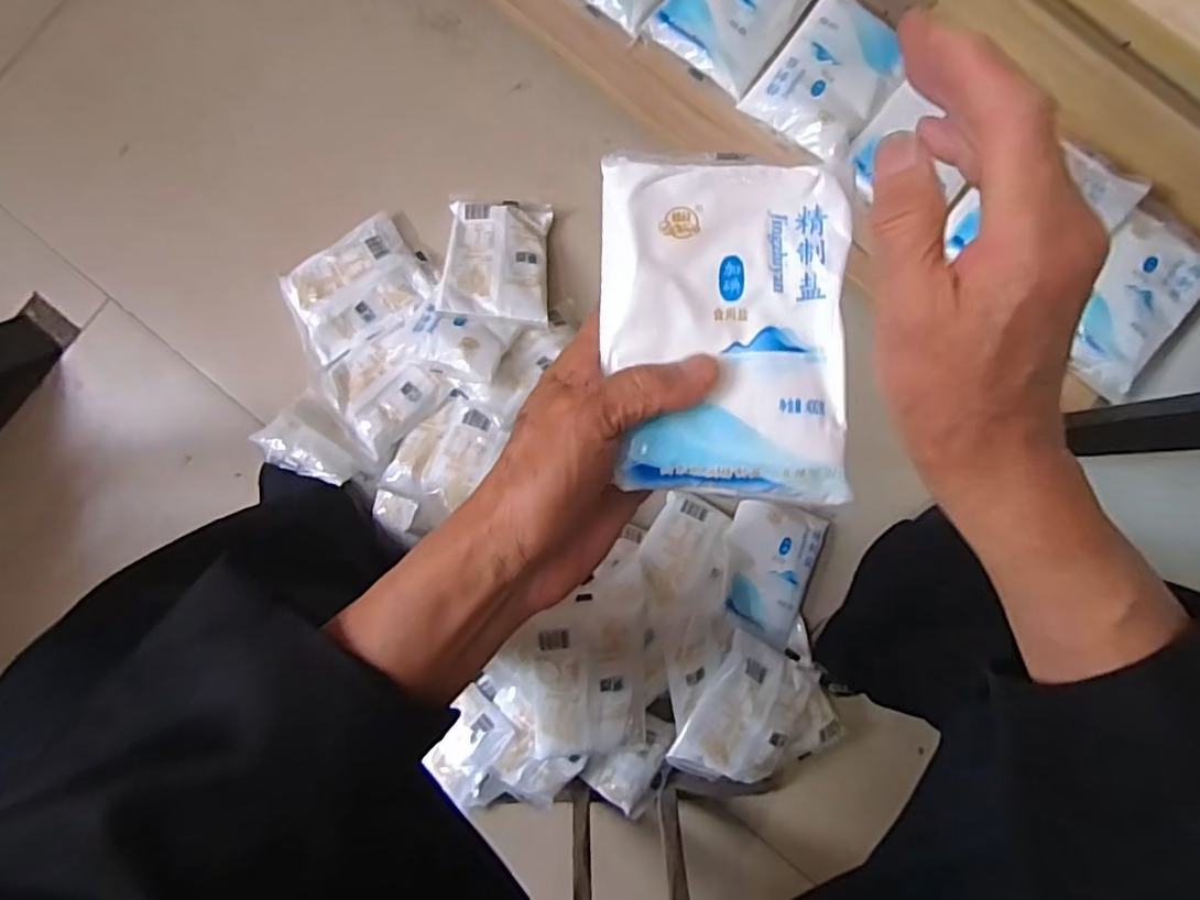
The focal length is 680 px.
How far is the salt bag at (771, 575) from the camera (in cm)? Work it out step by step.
Endpoints: (793, 506), (751, 631)
Real size ≈ 14.2 cm
Apparent size = sqrt((793 - 751)^2 + (631 - 506)^2) = 132 px
Depth = focal length * real size / apparent size = 680 * 14.2 / 132 = 73.2 cm
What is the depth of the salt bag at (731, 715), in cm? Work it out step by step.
Endpoints: (780, 653), (711, 778)
Real size ≈ 15.2 cm
Apparent size = sqrt((780 - 711)^2 + (778 - 653)^2) = 143 px
Depth = focal length * real size / apparent size = 680 * 15.2 / 143 = 72.3 cm
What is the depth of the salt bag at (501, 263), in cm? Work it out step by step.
Endpoints: (506, 201), (506, 320)
Real size ≈ 13.2 cm
Apparent size = 320 - 201 = 119 px
Depth = focal length * real size / apparent size = 680 * 13.2 / 119 = 75.4 cm
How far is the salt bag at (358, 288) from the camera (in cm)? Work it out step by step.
Endpoints: (296, 325), (419, 248)
Real size ≈ 16.3 cm
Apparent size = sqrt((419 - 296)^2 + (325 - 248)^2) = 145 px
Depth = focal length * real size / apparent size = 680 * 16.3 / 145 = 76.4 cm
